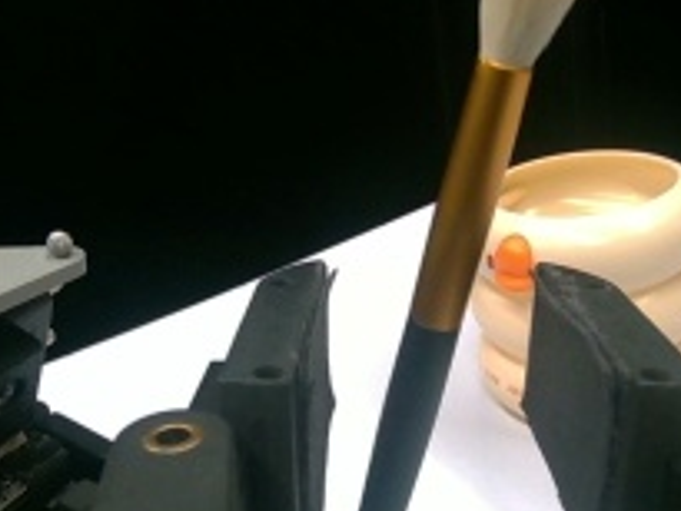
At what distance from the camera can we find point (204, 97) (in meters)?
0.891

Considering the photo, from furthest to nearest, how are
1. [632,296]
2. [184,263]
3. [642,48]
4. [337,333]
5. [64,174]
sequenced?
[642,48], [184,263], [64,174], [337,333], [632,296]

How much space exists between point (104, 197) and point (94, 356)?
420mm

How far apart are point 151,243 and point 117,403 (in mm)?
501

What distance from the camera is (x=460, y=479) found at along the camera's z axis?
29.2 centimetres

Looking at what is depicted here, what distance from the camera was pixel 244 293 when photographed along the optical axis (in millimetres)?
505

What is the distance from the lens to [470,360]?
373mm

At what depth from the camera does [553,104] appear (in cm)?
140.6

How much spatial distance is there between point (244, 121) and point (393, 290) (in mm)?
526

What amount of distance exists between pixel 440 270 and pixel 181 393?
334 millimetres

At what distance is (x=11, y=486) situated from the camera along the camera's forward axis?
0.169 metres

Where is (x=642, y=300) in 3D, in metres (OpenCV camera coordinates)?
(0.116, 0.017, 0.271)

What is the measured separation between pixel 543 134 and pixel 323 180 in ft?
1.947

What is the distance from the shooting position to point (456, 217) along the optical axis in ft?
0.281

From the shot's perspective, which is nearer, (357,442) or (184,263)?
(357,442)

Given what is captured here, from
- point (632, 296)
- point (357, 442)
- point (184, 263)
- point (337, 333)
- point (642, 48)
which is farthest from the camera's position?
point (642, 48)

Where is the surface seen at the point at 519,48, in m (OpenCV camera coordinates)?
(0.018, -0.021, 0.075)

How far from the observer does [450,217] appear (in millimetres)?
86

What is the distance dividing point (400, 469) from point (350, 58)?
96.4cm

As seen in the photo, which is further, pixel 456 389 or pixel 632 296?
pixel 456 389

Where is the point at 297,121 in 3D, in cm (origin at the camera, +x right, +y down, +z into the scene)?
(-5.5, -17.7, 97.7)

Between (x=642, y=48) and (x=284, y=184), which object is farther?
(x=642, y=48)

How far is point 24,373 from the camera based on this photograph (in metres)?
0.165
